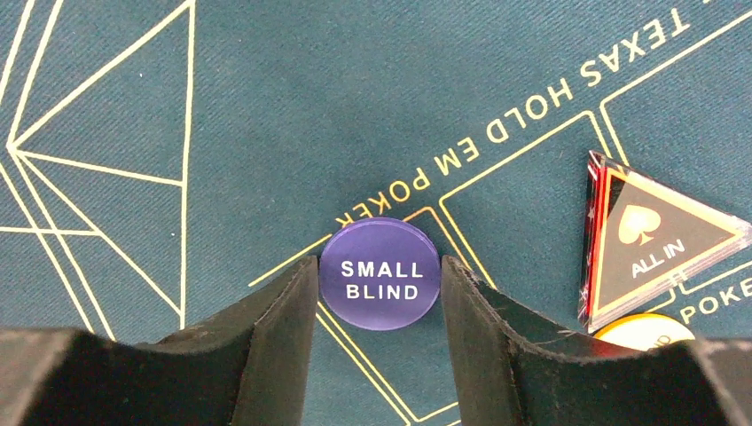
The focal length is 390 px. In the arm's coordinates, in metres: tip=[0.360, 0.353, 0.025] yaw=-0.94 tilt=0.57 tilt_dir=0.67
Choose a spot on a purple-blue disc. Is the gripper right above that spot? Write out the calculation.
Purple-blue disc: pixel (379, 268)
Spot straight below the gripper: (378, 286)
Error right in the picture: about 0.001 m
Error up in the picture: about 0.010 m
Picture right, in the arm's axes = (cos(yaw), sin(yaw)) = (cos(-0.94), sin(-0.94)) = (0.590, -0.808)
Picture up, in the arm's axes = (-sin(yaw), cos(yaw)) = (0.808, 0.590)
Move = error right * picture right + error up * picture up = 0.001 * (0.590, -0.808) + 0.010 * (0.808, 0.590) = (0.009, 0.005) m
Target = tip + move = (0.360, 0.353) + (0.009, 0.005) = (0.369, 0.358) m
Distance to move = sqrt(0.009^2 + 0.005^2) = 0.010 m
Lined up (within 0.02 m)? 0.010 < 0.02, so yes
